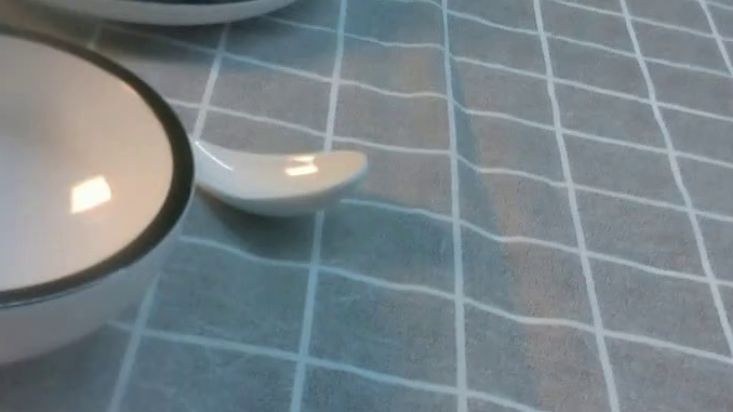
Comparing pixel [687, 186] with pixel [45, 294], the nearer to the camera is pixel [45, 294].
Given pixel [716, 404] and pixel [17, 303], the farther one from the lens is pixel [716, 404].
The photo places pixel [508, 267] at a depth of 34.2 centimetres.
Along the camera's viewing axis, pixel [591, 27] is 49.5 centimetres out.
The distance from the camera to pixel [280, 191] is 32.2 centimetres.
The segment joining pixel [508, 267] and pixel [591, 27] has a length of 19.7 centimetres.
